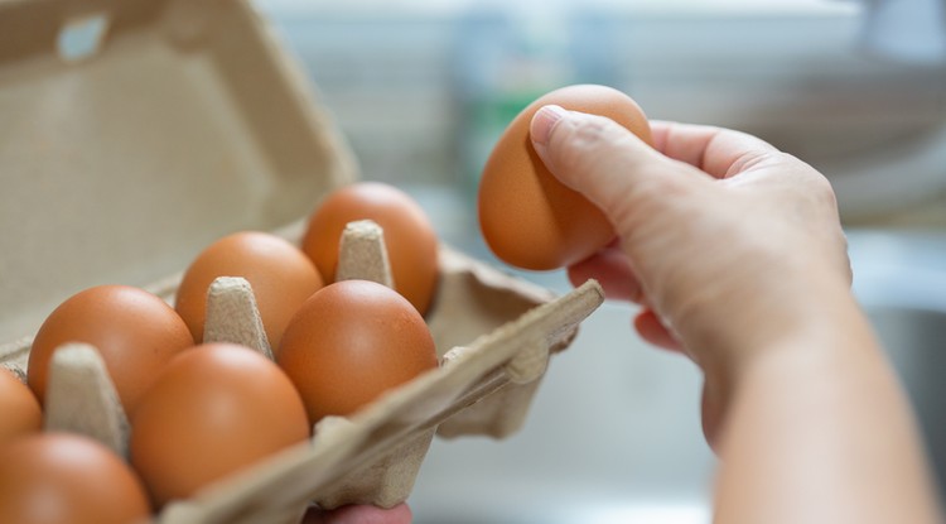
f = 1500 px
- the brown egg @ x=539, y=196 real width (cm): 4.0
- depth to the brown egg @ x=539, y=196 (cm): 41.4
